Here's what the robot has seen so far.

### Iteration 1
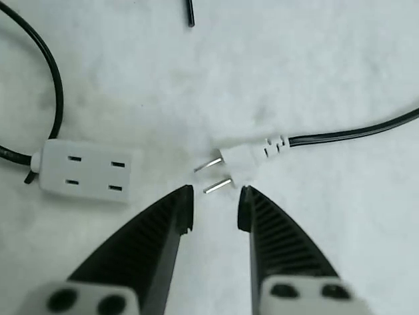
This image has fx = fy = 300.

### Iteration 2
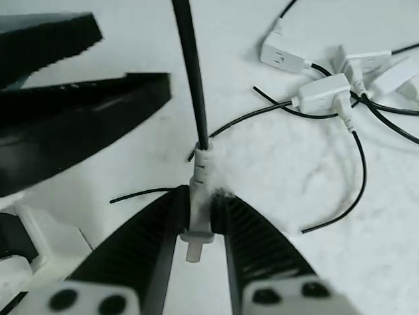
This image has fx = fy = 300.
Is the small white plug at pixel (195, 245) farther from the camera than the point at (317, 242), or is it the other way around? point at (317, 242)
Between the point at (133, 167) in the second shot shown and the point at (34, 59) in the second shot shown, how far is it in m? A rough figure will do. 0.19
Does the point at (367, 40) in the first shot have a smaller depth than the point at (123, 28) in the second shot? yes
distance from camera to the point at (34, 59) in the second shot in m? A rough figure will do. 0.13
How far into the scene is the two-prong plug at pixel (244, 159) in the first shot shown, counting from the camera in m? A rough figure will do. 0.16
